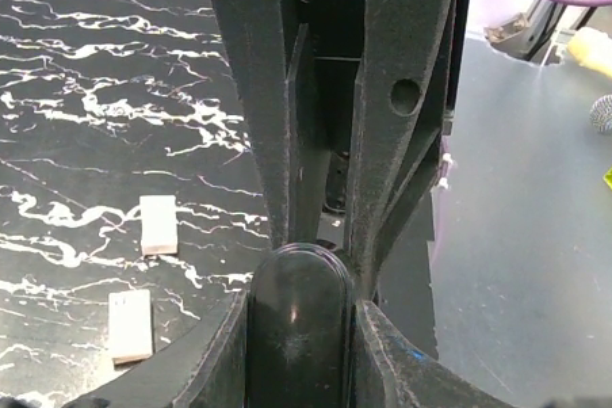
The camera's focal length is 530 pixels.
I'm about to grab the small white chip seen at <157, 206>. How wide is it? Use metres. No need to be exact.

0.03 m

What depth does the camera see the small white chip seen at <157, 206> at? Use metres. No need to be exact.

0.47 m

